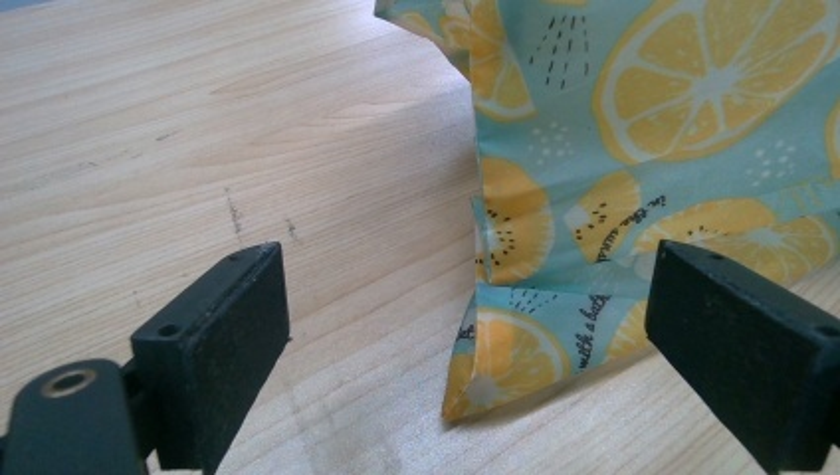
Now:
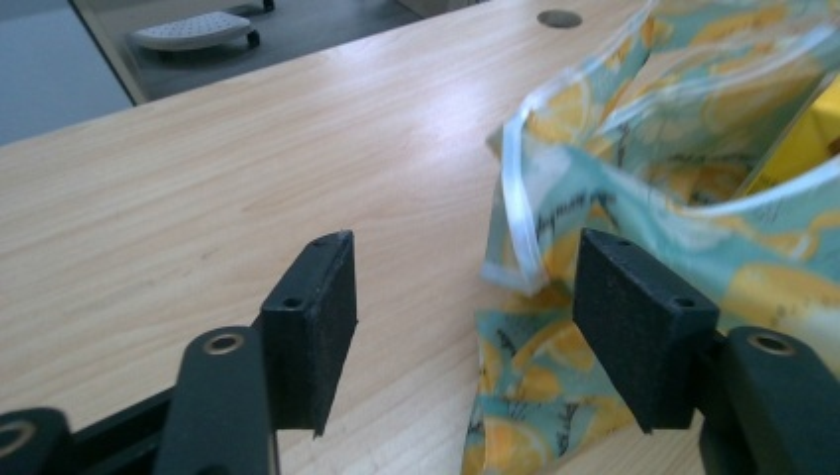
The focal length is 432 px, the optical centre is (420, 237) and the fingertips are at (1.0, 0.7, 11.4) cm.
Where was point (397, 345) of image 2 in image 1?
[381, 240]
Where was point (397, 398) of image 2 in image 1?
[378, 301]
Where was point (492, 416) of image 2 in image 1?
[488, 309]
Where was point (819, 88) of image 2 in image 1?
out of view
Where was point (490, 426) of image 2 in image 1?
[484, 323]
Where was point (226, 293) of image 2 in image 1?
[179, 178]
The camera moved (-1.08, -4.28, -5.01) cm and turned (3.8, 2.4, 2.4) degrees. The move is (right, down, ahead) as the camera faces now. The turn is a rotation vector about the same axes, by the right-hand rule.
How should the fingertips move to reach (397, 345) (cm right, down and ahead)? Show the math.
In image 1: (381, 240)
Lens distortion: small
With the camera's turn undone = (381, 240) rotated by (-3.8, -2.4, -2.4) degrees = (363, 271)
Disparity in y = 271 - 345 = -74 px
Pixels from centre = 271 - 237 = 34 px
Depth = (focal length * move down - pixels from centre * move ahead) / disparity = (432 * (-4.28) - 34 * (-5.01)) / (-74) = (-1848.96 - (-170.34)) / (-74) = -1678.62 / (-74) = 22.7 cm
Right of the camera = (x - centre x) * depth / focal length = (397 - 420) * 22.7 / 432 = -1.2 cm
Down from the camera = (y - centre y) * depth / focal length = (345 - 237) * 22.7 / 432 = 5.7 cm
Offset = (right, down, depth) - fingertips = (-1.2, 5.7, 22.7) - (1.0, 0.7, 11.4) = (-2.2, 5.0, 11.3) cm
If I closed now, would that point be between the fingertips? no
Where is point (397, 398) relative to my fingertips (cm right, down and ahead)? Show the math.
In image 1: (378, 301)
Lens distortion: small
With the camera's turn undone = (378, 301) rotated by (-3.8, -2.4, -2.4) degrees = (362, 333)
Disparity in y = 333 - 398 = -65 px
Pixels from centre = 333 - 237 = 96 px
Depth = (focal length * move down - pixels from centre * move ahead) / disparity = (432 * (-4.28) - 96 * (-5.01)) / (-65) = (-1848.96 - (-480.96)) / (-65) = -1368 / (-65) = 21.0 cm
Right of the camera = (x - centre x) * depth / focal length = (397 - 420) * 21.0 / 432 = -1.1 cm
Down from the camera = (y - centre y) * depth / focal length = (398 - 237) * 21.0 / 432 = 7.8 cm
Offset = (right, down, depth) - fingertips = (-1.1, 7.8, 21.0) - (1.0, 0.7, 11.4) = (-2.1, 7.1, 9.6) cm
If I closed now, would that point be between the fingertips? no
